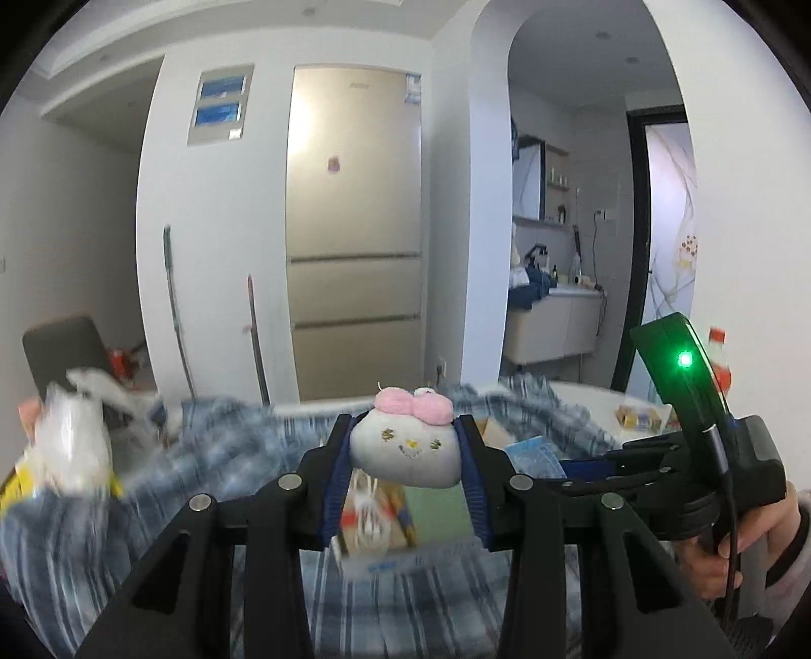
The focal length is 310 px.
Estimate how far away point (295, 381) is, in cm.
138.8
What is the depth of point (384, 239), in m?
1.144
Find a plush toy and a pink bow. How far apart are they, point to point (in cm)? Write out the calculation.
Plush toy: at (406, 442), depth ~ 10.9 cm
Pink bow: at (432, 408), depth ~ 11.7 cm
Gap across the image ~ 1.5 cm
Depth gap = 11.7 - 10.9 = 0.8 cm
Total distance = sqrt(gap across the image**2 + depth gap**2) = sqrt(1.5**2 + 0.8**2) = 1.7 cm
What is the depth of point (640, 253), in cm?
154.7
